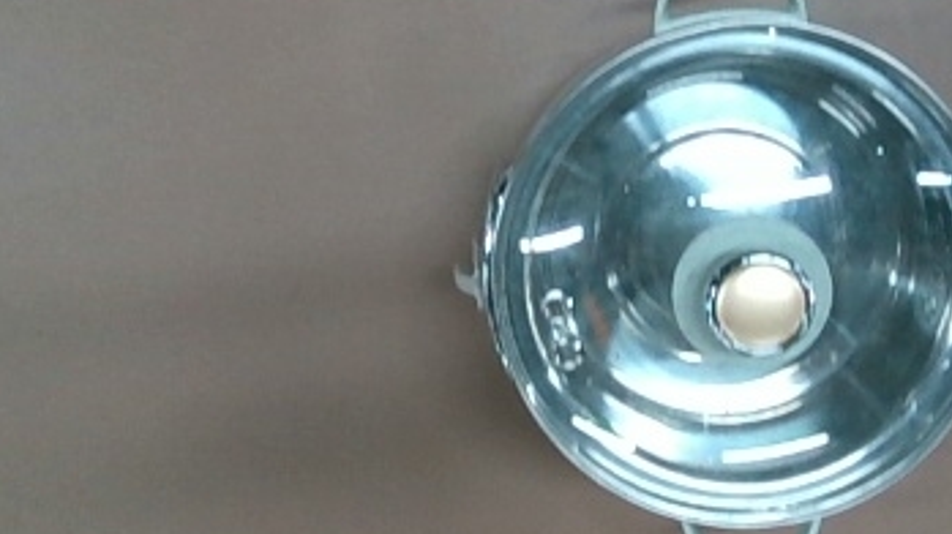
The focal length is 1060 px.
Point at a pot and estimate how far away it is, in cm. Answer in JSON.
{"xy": [737, 281], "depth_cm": 44.2}
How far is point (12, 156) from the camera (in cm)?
63.6
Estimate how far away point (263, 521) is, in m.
0.658
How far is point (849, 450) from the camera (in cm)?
52.7
